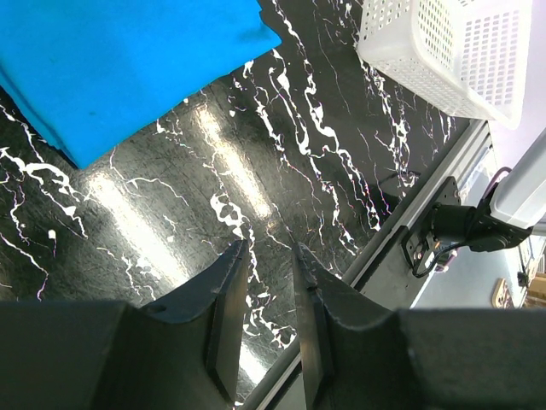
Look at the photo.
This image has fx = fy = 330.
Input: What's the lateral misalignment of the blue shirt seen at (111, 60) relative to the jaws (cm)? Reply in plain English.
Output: 11.3 cm to the left, more or less.
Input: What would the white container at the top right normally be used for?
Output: Holding or storing things
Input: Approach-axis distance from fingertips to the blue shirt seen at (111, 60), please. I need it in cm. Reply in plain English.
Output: Approx. 14.5 cm.
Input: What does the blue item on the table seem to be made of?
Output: It seems to be made of fabric.
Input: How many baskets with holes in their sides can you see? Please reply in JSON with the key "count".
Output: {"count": 1}
